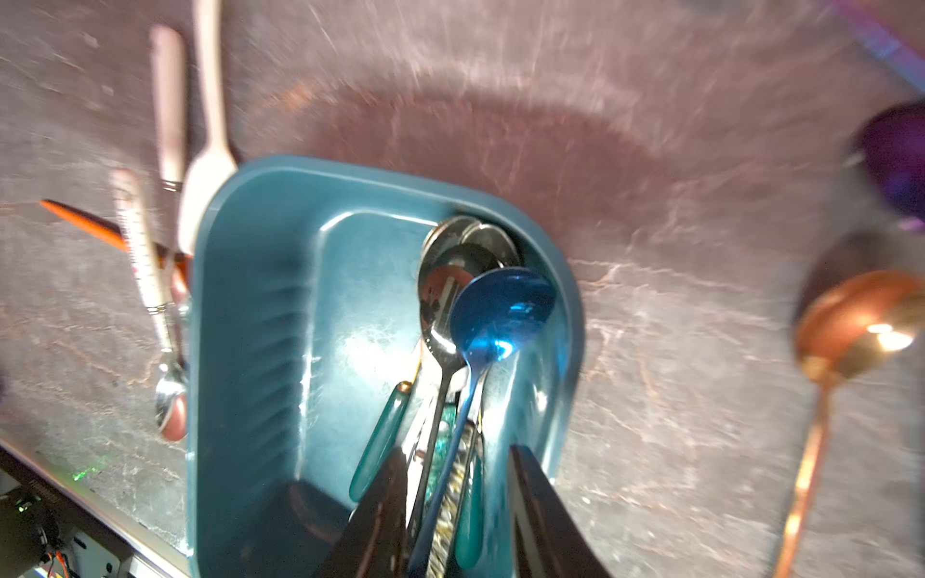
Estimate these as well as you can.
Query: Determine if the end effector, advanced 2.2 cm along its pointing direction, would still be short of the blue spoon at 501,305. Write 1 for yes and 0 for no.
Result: 1
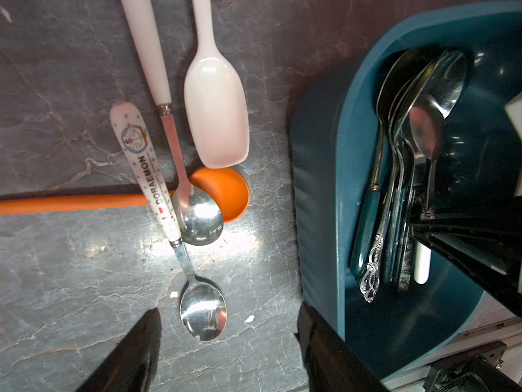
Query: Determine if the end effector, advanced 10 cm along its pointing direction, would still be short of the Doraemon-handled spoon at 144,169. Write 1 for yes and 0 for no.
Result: 0
